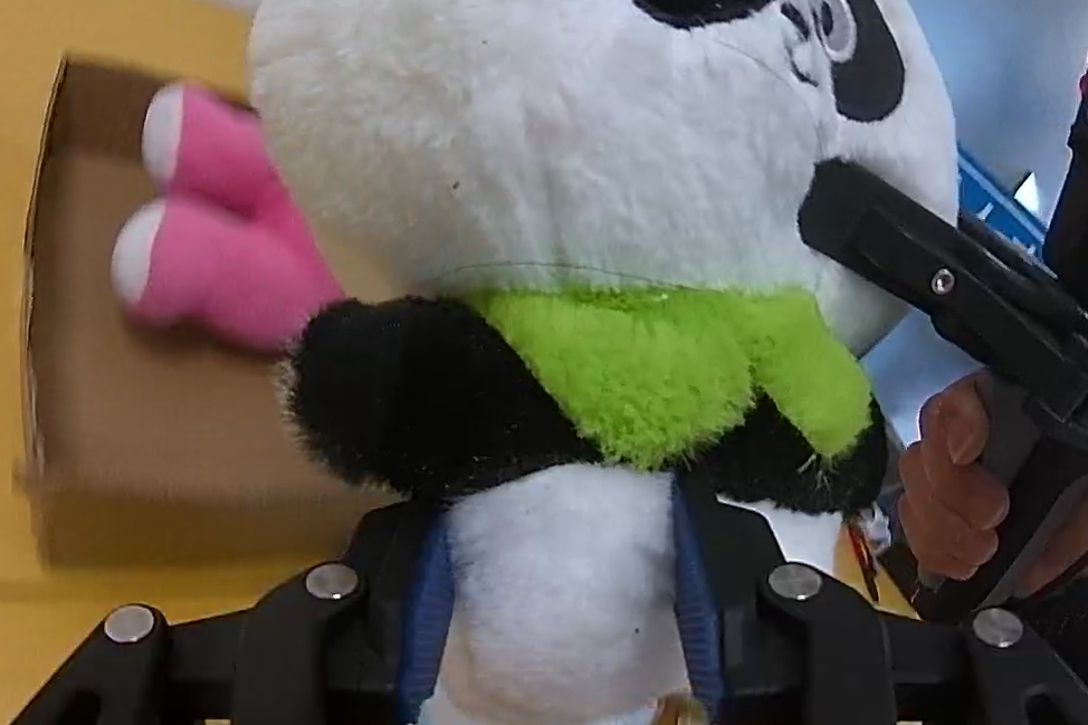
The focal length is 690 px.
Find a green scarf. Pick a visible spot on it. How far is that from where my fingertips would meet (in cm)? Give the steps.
Where the fingertips would meet: pixel (561, 444), depth ≈ 13.1 cm
Green scarf: pixel (655, 372), depth ≈ 9.0 cm
Forward = object depth - fingertip depth = 9.0 - 13.1 = -4.1 cm
Right of the fingertips ≈ 1.3 cm
Down from the fingertips ≈ -2.1 cm
Total distance = √(forward² + right² + down²) = √((-4.1)² + 1.3² + (-2.1)²) = 4.8 cm
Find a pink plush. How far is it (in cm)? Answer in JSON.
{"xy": [226, 256], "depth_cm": 34.8}
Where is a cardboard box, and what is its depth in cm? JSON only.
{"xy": [158, 438], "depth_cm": 31.3}
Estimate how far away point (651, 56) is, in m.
0.082
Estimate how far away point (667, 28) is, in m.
0.083
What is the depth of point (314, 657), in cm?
6.1
